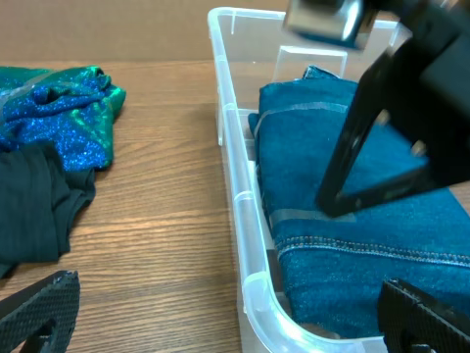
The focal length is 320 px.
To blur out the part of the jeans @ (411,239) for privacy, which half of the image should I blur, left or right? right
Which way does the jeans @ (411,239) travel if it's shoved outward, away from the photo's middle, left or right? right
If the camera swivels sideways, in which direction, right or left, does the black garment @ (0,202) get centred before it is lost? left
